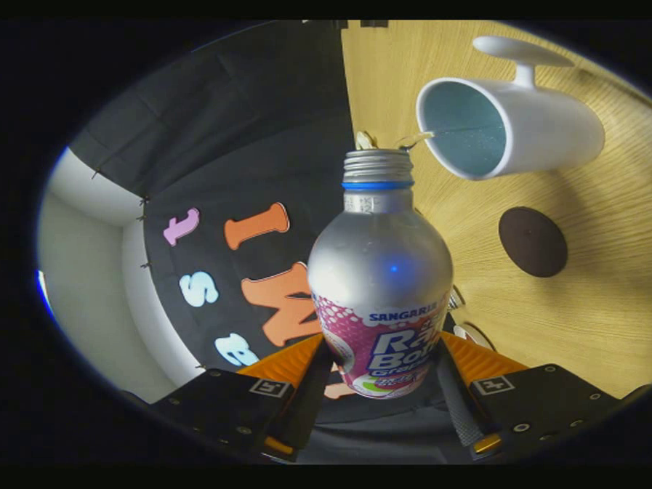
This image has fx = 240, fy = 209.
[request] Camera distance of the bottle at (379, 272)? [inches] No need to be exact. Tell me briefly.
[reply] The bottle at (379, 272) sits about 3 in away.
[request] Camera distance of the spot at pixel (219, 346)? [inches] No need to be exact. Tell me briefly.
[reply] The spot at pixel (219, 346) sits about 31 in away.
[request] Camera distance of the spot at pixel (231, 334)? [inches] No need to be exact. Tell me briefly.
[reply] The spot at pixel (231, 334) sits about 31 in away.
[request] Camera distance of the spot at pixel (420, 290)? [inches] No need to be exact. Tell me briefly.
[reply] The spot at pixel (420, 290) sits about 3 in away.
